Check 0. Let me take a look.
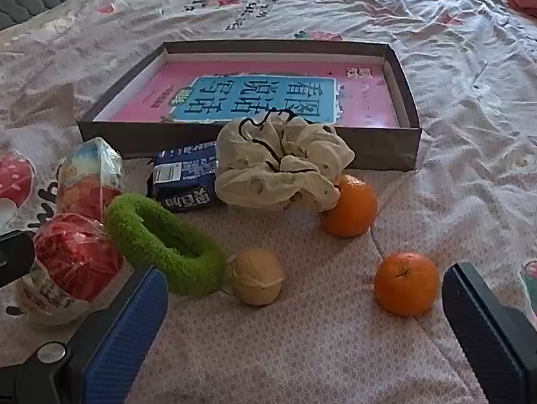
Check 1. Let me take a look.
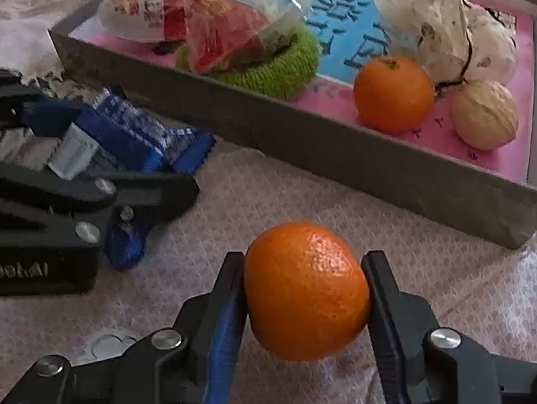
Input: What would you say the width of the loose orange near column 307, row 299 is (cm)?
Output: 3.2
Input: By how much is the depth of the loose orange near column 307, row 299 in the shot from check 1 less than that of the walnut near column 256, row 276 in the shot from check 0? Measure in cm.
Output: 11.6
